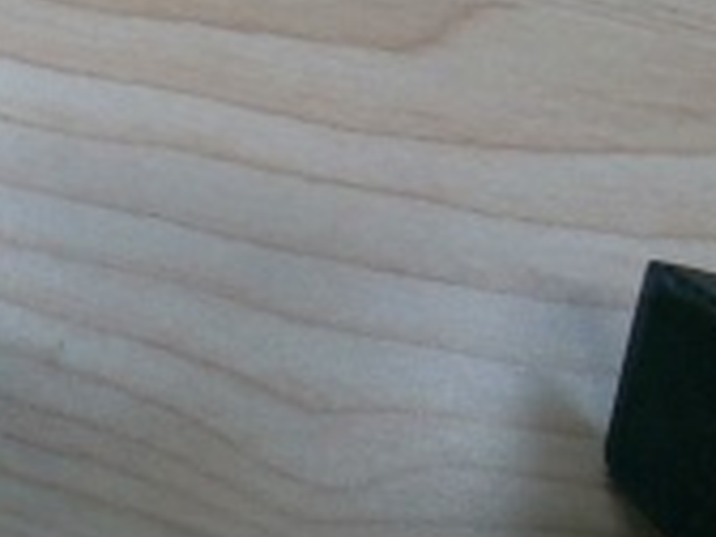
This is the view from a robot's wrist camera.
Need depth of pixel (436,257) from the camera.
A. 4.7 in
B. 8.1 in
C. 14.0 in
A. 4.7 in
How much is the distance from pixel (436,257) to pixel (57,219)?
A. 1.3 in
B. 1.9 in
B. 1.9 in
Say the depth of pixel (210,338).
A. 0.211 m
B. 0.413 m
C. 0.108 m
C. 0.108 m
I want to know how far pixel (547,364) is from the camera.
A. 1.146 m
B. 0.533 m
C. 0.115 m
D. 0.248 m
C. 0.115 m
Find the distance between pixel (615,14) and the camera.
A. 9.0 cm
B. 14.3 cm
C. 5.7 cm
B. 14.3 cm
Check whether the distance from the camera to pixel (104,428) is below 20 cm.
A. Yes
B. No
A. Yes
